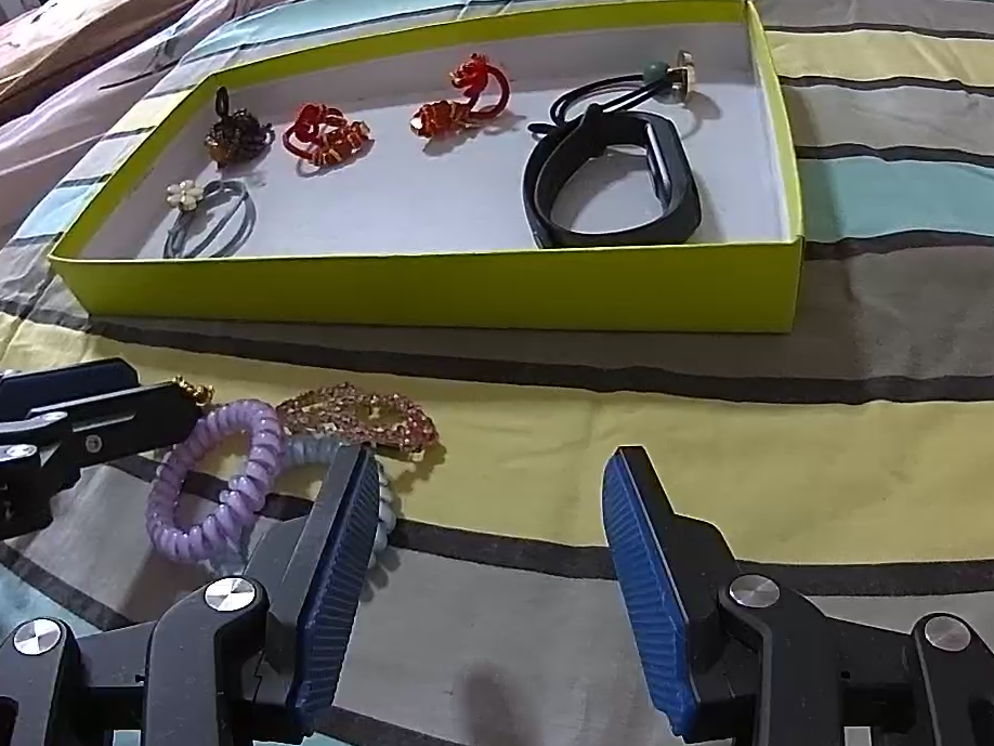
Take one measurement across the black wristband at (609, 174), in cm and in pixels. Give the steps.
True span ~ 5.4 cm
Edges: (523, 178), (691, 172)
Span in pixels = sqrt((691 - 523)**2 + (178 - 172)**2) = 168 px
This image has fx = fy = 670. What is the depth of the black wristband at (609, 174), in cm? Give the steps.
Depth = focal length * true span / span in pixels = 670 * 5.4 / 168 = 21.5 cm
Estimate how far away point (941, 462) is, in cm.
13.2
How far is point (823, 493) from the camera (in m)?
0.138
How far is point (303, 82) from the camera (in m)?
0.322
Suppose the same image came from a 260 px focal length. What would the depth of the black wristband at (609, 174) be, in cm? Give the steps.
Depth = focal length * true span / span in pixels = 260 * 5.4 / 168 = 8.4 cm
